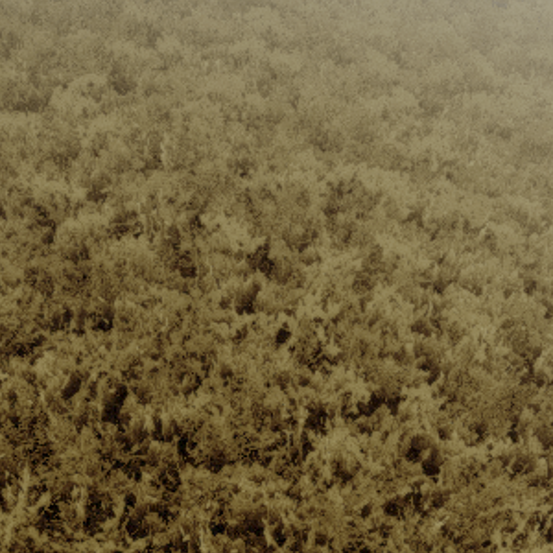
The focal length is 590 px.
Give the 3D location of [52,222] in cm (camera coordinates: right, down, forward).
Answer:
(-227, -60, 650)

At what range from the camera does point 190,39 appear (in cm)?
947

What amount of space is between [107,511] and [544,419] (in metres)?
3.30

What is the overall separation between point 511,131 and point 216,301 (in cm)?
570

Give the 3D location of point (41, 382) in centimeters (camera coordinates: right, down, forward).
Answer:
(-173, 77, 489)

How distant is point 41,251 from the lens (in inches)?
237

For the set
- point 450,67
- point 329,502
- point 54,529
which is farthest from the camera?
point 450,67

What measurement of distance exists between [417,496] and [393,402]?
82cm

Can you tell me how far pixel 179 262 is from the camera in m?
6.19

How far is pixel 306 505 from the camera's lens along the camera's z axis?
4133 millimetres

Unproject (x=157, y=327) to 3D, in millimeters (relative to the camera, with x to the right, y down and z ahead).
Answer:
(-962, 399, 5243)

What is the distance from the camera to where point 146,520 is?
417 centimetres

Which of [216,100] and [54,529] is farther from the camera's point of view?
[216,100]

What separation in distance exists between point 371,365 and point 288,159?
108 inches

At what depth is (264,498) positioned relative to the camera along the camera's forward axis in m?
4.18

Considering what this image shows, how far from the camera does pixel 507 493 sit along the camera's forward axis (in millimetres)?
4088

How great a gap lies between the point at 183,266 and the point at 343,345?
1.75 meters

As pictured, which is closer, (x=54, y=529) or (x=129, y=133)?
(x=54, y=529)

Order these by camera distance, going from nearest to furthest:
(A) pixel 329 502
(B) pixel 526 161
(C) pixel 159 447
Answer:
1. (A) pixel 329 502
2. (C) pixel 159 447
3. (B) pixel 526 161

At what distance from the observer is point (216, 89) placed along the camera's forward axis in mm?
7931

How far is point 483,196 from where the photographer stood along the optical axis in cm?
682

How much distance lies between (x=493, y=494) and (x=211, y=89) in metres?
6.07

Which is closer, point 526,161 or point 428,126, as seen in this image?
point 526,161
